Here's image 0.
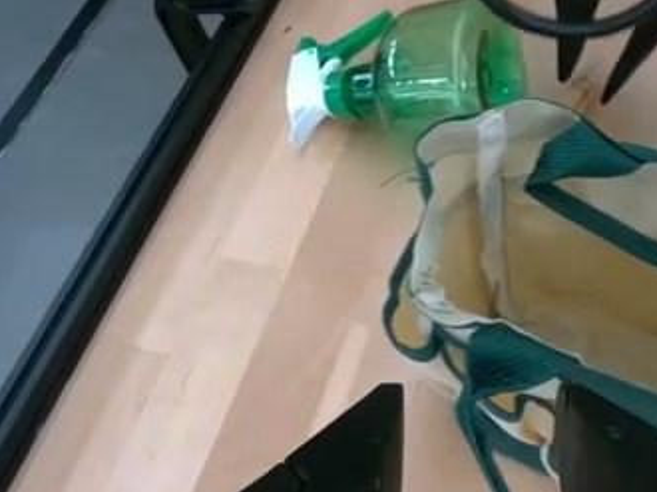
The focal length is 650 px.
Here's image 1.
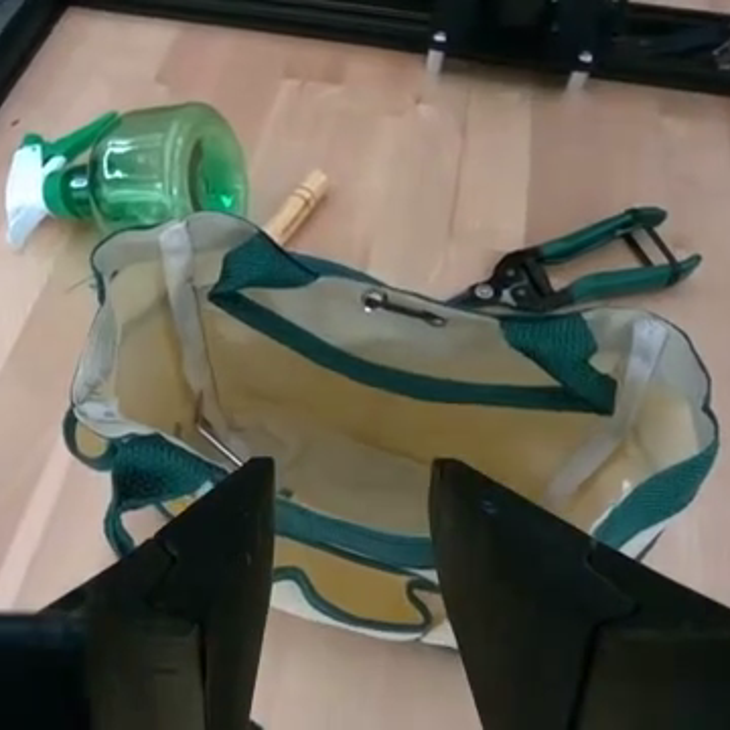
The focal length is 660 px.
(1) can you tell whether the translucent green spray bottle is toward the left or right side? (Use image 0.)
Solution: Right.
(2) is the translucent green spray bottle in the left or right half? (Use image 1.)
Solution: Left.
